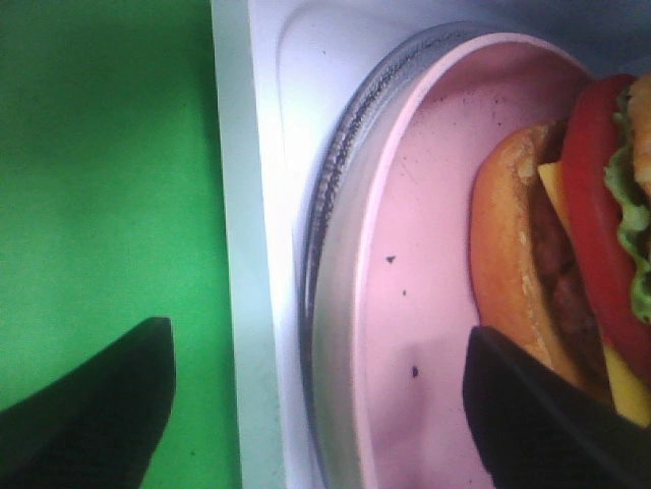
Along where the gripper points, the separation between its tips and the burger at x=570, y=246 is 2.9 centimetres.
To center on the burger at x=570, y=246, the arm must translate right.
